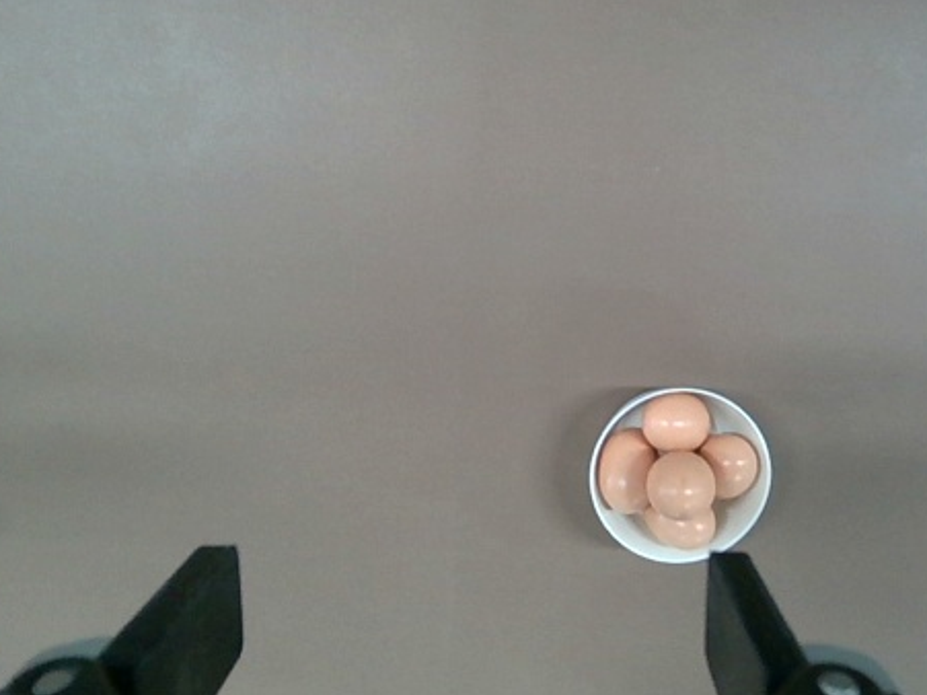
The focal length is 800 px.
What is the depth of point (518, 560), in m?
0.570
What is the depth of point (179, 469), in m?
0.557
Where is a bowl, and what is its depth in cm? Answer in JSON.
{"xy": [736, 513], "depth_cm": 52.8}
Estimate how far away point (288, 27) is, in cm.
52.2
